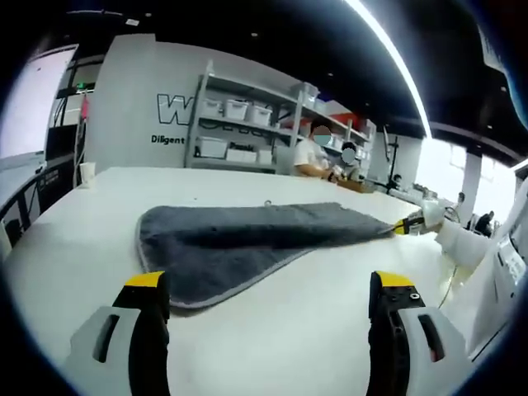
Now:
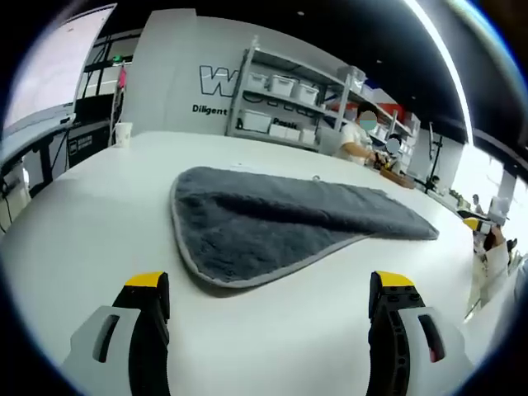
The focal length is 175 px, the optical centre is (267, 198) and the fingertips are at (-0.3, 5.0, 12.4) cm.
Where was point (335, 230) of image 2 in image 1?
[284, 248]
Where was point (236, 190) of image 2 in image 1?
[192, 226]
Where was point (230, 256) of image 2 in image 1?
[189, 283]
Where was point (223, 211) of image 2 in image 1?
[182, 246]
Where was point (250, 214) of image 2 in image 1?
[205, 246]
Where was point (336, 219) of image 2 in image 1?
[285, 238]
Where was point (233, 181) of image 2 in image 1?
[190, 218]
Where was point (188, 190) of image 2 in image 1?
[149, 232]
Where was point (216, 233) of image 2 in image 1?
[177, 265]
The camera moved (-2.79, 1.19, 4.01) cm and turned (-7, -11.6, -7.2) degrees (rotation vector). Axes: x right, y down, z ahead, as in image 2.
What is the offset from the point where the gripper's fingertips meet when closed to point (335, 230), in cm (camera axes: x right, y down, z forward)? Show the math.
In image 1: (284, 248)
Lens distortion: too large to triangulate
Depth: about 25.5 cm
Right of the camera: about 10.5 cm
Down from the camera: about 5.0 cm
From the fingertips = (right, down, depth) - fingertips = (10.5, 5.0, 25.5) - (-0.3, 5.0, 12.4) = (10.8, 0.0, 13.1) cm
Is that point where the fingertips would close? no
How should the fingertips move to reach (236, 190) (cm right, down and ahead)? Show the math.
In image 1: (192, 226)
Lens distortion: small
Corrected for the turn = (192, 226) rotated by (7, 11.6, 7.2) degrees = (230, 197)
Disparity in y = 197 - 190 = 7 px, too small to triangulate
Depth: about 28.5 cm
Right of the camera = (x - centre x) * depth / focal length = (236 - 267) * 28.5 / 175 = -5.0 cm
Down from the camera = (y - centre y) * depth / focal length = (190 - 198) * 28.5 / 175 = -1.3 cm
From the fingertips = (right, down, depth) - fingertips = (-5.0, -1.3, 28.5) - (-0.3, 5.0, 12.4) = (-4.7, -6.3, 16.1) cm
Is that point where the fingertips would close? no
